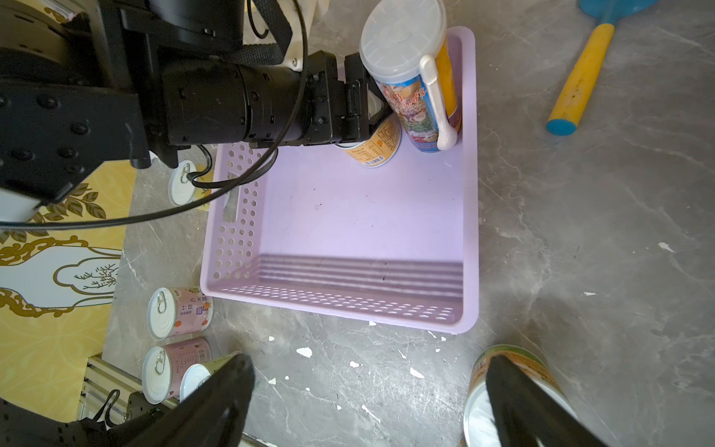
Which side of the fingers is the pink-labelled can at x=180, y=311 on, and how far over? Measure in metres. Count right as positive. -0.289
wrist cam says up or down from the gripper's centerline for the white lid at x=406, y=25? up
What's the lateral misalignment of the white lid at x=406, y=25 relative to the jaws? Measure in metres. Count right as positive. 0.030
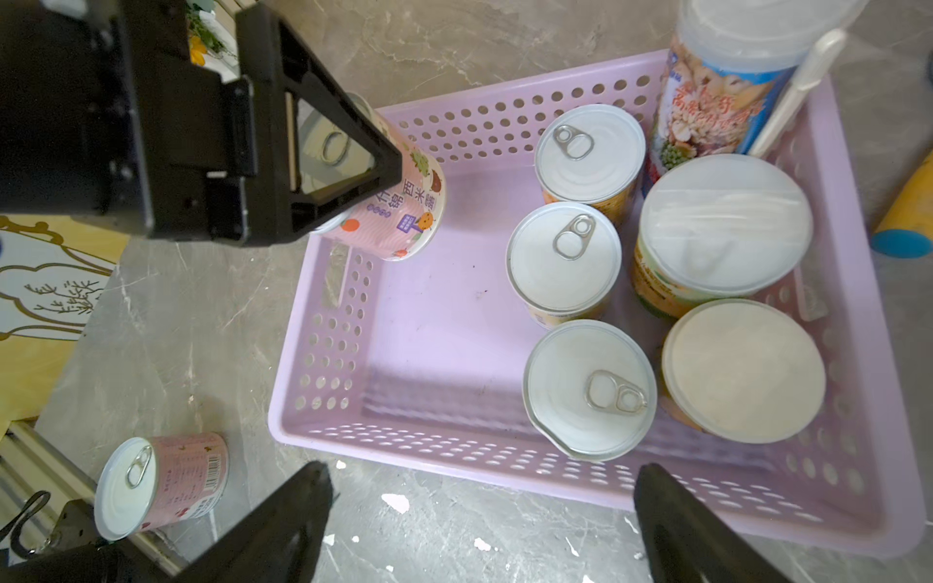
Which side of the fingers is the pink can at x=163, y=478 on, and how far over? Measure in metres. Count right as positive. -0.270
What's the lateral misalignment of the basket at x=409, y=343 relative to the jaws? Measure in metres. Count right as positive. -0.063
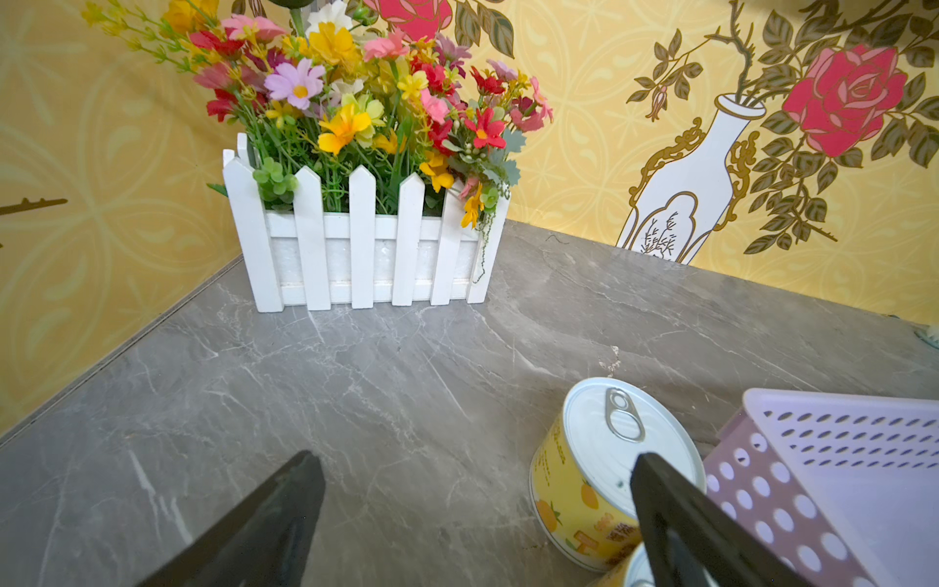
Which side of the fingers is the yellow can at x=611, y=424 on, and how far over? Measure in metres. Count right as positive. 0.077
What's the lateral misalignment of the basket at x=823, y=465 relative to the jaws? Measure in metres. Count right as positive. 0.256
